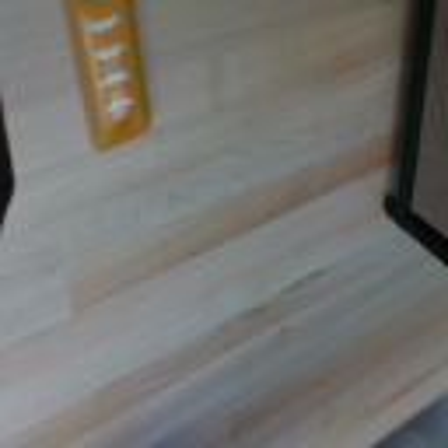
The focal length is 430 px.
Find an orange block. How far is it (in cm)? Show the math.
Location: (110, 71)
Edge pixels: (82, 76), (140, 65)
Apparent span = sqrt((140 - 82)**2 + (76 - 65)**2) = 59 px
Actual span ~ 4.6 cm
Distance = focal length * actual span / apparent span = 430 * 4.6 / 59 = 33.5 cm
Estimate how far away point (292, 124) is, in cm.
46.0
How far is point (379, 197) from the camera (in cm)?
55.0
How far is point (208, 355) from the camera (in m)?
0.506
